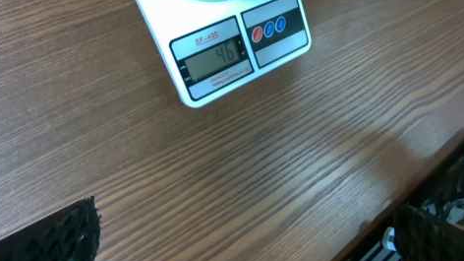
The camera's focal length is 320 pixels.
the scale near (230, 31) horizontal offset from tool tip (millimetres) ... left 21
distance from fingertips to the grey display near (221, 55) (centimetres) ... 21
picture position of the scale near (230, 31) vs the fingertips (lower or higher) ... higher
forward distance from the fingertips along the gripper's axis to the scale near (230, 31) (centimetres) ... 21
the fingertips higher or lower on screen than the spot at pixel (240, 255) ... higher
